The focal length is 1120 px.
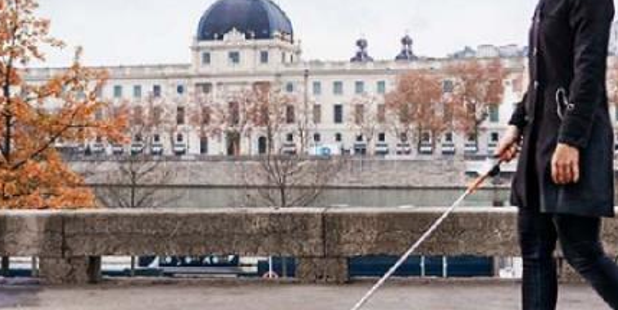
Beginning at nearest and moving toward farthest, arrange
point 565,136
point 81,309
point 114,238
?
point 565,136, point 81,309, point 114,238

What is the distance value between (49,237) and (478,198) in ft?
198

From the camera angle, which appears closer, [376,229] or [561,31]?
[561,31]

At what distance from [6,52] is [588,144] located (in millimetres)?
27648

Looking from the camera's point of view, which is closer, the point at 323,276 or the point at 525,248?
the point at 525,248

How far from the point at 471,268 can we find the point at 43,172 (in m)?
11.9

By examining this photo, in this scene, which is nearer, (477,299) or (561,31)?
(561,31)

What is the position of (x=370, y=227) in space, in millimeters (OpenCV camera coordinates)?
(524, 609, 9553)

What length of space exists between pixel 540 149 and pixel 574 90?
12.0 inches

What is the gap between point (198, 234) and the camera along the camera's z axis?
379 inches

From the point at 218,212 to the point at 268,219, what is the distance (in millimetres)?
444

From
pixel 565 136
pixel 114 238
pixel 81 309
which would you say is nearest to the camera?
pixel 565 136

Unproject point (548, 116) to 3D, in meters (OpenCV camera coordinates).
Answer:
(1.03, -0.17, 4.85)

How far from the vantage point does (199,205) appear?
75.8m

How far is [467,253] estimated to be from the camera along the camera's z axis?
939 cm

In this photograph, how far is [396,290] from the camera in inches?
362

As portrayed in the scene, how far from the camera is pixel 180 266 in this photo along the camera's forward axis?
3760 cm

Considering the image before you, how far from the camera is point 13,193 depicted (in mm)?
28448

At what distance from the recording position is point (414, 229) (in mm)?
9489

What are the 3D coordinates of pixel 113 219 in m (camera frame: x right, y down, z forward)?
(-1.70, 0.56, 9.75)

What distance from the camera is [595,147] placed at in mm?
4723

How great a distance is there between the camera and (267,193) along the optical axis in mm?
68039

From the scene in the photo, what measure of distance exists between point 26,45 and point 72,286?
73.6ft
